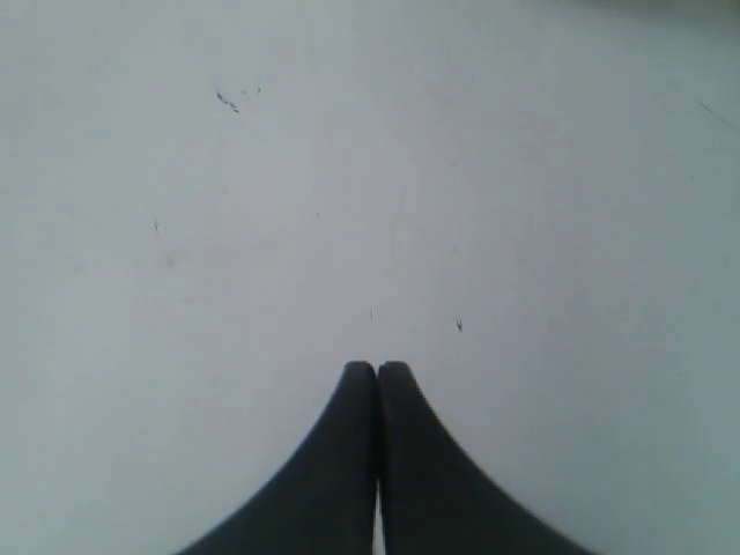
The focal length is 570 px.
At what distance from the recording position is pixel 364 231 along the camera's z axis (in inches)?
10.34

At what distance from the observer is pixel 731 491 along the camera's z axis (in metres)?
0.250

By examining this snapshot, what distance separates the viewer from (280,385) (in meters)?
0.231

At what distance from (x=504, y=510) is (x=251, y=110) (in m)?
0.238

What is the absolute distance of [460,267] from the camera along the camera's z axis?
0.266 meters

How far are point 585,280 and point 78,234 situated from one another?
0.229 metres

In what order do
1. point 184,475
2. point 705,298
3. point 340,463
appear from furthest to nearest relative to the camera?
point 705,298 > point 184,475 > point 340,463

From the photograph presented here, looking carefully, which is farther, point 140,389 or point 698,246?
point 698,246

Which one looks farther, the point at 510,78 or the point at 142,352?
the point at 510,78

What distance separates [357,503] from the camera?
6.9cm

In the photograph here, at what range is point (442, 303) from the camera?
0.846 feet

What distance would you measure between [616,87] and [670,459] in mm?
196

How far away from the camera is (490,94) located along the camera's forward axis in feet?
0.997

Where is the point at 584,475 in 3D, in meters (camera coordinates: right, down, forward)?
(0.091, 0.094, 0.242)

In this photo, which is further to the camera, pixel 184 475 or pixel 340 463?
pixel 184 475

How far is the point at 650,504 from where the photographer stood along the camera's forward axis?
0.243 m

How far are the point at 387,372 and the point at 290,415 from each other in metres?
0.130

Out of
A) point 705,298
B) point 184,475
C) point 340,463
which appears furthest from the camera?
point 705,298

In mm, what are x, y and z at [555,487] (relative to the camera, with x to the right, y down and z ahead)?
(78, 98, 239)

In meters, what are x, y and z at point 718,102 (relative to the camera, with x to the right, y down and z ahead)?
(0.201, -0.086, 0.330)

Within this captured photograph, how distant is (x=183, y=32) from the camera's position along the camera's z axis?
0.917 feet

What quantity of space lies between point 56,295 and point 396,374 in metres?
0.176

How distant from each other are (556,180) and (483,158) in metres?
0.040
